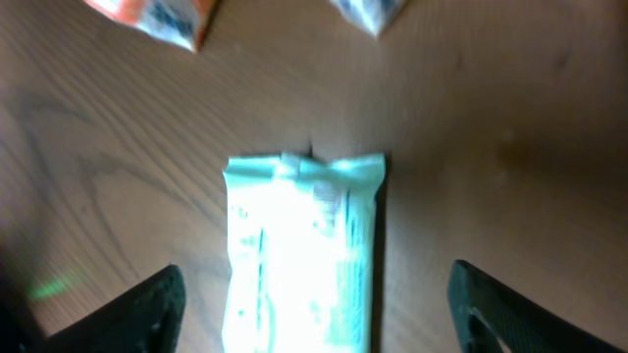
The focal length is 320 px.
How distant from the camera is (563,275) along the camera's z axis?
5.22 inches

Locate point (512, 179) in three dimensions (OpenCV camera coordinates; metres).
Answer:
(0.087, 0.002, 0.137)

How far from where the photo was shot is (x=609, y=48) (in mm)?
122

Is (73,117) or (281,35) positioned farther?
(73,117)

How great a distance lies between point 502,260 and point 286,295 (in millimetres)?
101

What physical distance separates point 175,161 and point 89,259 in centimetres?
11.7

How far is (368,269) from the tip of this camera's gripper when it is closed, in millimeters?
61

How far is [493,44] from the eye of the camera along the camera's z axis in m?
0.136

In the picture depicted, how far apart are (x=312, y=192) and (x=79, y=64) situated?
0.207 m

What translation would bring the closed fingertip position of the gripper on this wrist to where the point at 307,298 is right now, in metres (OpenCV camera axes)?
(-0.001, 0.025, 0.059)

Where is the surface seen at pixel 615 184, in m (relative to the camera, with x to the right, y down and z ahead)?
(0.120, 0.004, 0.124)

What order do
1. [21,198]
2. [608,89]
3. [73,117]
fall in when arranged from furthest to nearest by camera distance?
[21,198]
[73,117]
[608,89]

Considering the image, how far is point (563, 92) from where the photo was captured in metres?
0.128

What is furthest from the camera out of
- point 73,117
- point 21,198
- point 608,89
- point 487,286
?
point 21,198

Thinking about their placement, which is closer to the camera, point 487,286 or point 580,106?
point 487,286

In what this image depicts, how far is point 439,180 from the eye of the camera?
0.485ft

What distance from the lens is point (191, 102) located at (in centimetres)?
19.6

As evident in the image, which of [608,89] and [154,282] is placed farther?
[608,89]

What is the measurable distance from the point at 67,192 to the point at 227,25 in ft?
0.606

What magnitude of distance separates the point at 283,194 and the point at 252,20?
0.329ft

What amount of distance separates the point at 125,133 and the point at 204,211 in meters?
0.083

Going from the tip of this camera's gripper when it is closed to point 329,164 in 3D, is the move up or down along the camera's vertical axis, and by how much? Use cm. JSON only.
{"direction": "up", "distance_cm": 4.1}

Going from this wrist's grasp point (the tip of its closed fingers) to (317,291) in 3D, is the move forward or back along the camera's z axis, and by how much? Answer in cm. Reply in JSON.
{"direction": "forward", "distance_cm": 5.8}

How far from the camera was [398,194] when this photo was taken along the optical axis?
0.508 feet

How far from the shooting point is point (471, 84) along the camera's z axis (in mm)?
140

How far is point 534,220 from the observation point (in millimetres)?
135

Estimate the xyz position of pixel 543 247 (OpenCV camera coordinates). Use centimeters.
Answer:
(9.9, 3.1, 13.5)
